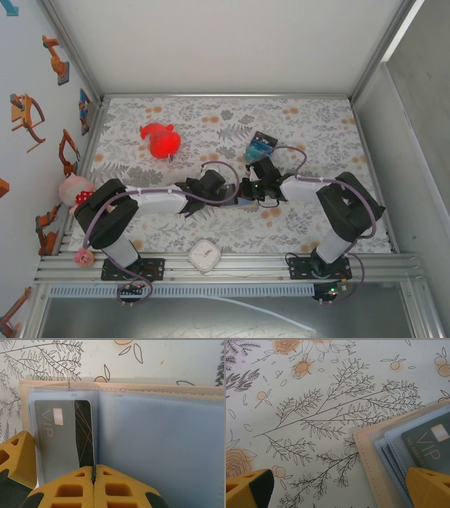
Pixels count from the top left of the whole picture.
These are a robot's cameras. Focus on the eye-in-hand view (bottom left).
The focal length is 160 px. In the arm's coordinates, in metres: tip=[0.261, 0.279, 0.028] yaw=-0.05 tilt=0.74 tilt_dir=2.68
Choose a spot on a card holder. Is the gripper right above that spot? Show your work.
Card holder: pixel (158, 436)
Where the gripper would land: (107, 465)
Offset right in the picture: about 0.030 m
Offset up in the picture: about 0.026 m
Picture right, in the arm's axes = (cos(yaw), sin(yaw)) = (cos(-0.05), sin(-0.05)) = (0.999, -0.050)
Picture up, in the arm's axes = (-sin(yaw), cos(yaw)) = (0.050, 0.999)
Move = offset right * picture right + offset up * picture up = 0.030 * (0.999, -0.050) + 0.026 * (0.050, 0.999) = (0.031, 0.024) m
Target = tip + move = (0.261, 0.279) + (0.031, 0.024) = (0.292, 0.303) m
Distance to move = sqrt(0.031^2 + 0.024^2) = 0.039 m
Lined up (within 0.02 m)? 0.039 >= 0.02, so no
